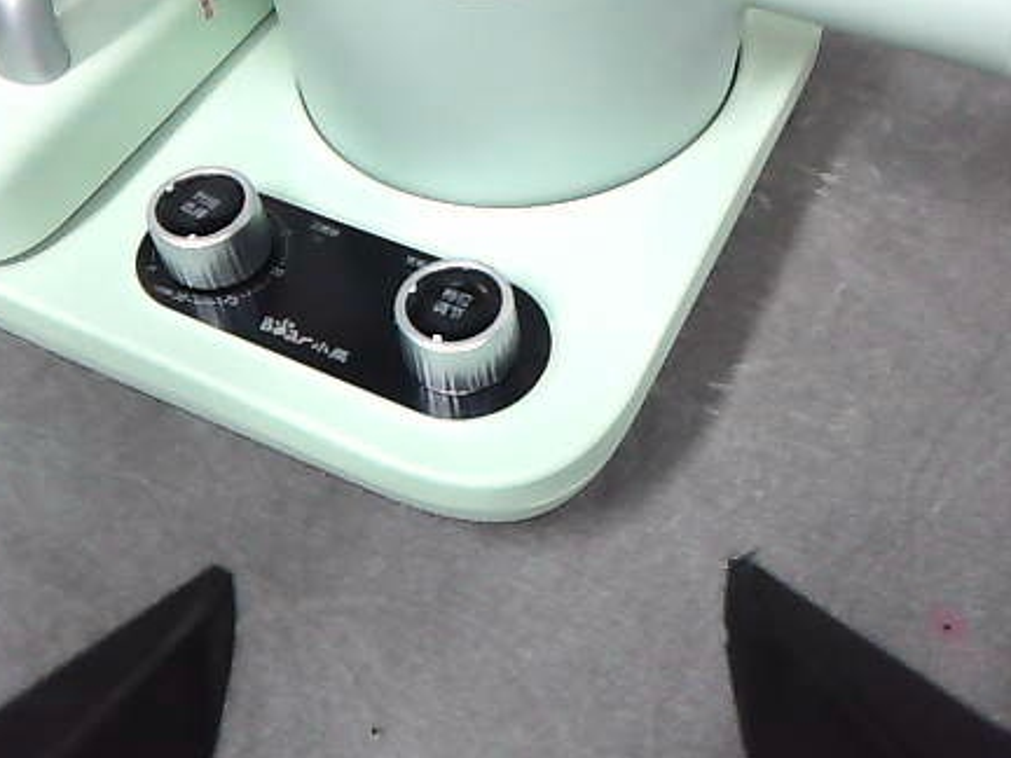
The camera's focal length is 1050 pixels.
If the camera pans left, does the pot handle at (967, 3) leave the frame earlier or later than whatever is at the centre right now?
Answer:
earlier
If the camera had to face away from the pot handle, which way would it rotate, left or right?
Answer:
left
